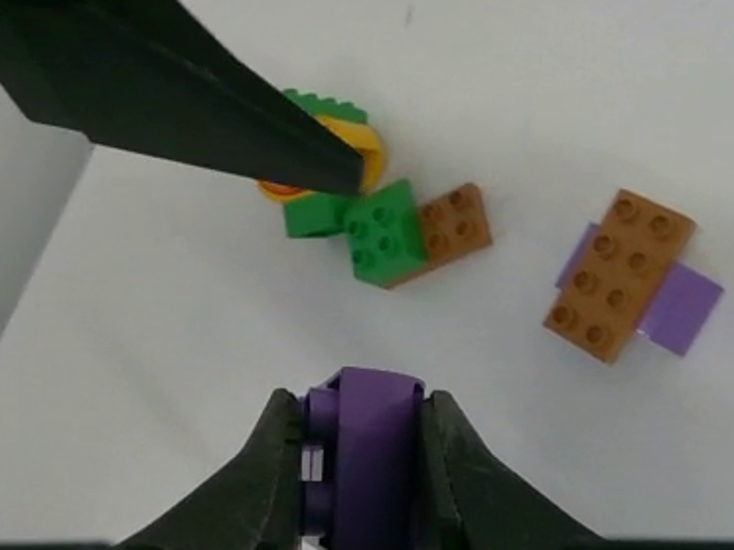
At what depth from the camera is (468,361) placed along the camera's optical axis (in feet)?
1.189

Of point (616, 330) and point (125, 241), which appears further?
point (125, 241)

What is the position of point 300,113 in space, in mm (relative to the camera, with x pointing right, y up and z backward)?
(-13, 32, -157)

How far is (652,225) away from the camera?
0.294 m

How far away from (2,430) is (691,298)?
1.666ft

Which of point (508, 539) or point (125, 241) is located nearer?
point (508, 539)

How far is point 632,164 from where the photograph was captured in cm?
33.5

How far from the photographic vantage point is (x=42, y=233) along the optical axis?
2.262 ft

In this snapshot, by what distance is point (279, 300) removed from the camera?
17.53 inches

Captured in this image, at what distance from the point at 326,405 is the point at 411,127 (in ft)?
0.996

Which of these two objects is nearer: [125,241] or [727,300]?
[727,300]

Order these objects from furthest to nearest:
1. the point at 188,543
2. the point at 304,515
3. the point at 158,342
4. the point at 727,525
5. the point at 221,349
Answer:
1. the point at 158,342
2. the point at 221,349
3. the point at 727,525
4. the point at 304,515
5. the point at 188,543

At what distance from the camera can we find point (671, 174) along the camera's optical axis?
1.061 ft

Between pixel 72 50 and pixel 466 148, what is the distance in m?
0.272

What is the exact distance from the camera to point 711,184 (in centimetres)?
31.2

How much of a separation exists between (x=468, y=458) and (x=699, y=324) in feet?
0.747

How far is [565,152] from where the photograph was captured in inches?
14.01

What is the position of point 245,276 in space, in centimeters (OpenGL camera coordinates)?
(-7.2, -0.1, -46.6)

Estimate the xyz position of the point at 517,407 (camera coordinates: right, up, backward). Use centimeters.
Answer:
(6.7, -5.9, -34.2)

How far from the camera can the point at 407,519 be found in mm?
126

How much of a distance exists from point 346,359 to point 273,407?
27.3 cm

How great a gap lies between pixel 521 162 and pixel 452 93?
0.198ft

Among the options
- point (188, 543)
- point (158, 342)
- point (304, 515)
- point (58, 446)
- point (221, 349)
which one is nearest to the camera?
point (188, 543)
